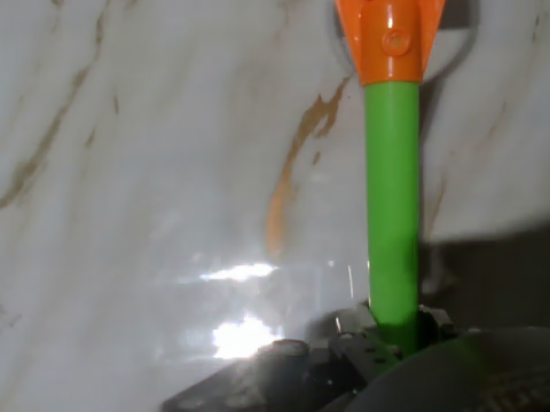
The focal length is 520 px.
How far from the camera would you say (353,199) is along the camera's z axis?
286 mm

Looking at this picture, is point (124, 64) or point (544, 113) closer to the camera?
point (544, 113)

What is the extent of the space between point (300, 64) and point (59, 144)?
0.147m

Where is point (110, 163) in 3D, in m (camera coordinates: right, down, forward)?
(-0.094, -0.024, 0.302)

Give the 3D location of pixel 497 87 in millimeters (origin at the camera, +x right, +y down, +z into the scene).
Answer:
(125, -67, 287)

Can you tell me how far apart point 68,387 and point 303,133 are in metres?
0.189

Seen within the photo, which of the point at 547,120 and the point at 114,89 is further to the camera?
the point at 114,89

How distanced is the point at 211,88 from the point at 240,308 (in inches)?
4.99

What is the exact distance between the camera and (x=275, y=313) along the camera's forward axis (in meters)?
0.282

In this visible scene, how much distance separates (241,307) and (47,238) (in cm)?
11.6

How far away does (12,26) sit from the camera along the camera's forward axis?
1.053 feet

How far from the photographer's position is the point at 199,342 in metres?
0.284

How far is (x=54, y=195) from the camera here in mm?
303

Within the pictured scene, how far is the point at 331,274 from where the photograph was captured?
282mm

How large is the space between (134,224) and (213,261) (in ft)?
0.163

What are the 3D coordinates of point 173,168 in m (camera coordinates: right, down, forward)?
(-0.057, -0.021, 0.299)

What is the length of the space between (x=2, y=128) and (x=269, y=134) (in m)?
0.155

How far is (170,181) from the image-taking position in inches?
11.72

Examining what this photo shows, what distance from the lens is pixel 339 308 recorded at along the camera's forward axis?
279mm

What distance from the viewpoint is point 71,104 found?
310mm

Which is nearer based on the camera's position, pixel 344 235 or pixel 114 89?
pixel 344 235
